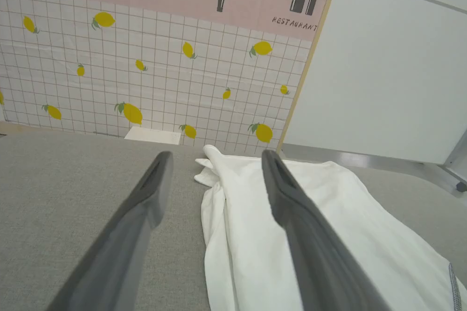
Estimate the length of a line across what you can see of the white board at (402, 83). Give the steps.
Real size ≈ 78.5 cm
Edge pixels: (378, 154), (431, 3)
Size in the image = √((431 - 378)² + (154 - 3)²) = 160 px
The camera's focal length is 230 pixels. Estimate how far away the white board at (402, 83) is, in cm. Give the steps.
Depth = focal length × real size / size in the image = 230 × 78.5 / 160 = 112.8 cm
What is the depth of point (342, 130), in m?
1.256
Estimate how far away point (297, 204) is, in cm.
9.2
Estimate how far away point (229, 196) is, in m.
0.378
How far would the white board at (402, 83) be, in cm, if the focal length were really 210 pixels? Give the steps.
Depth = focal length × real size / size in the image = 210 × 78.5 / 160 = 103.0 cm
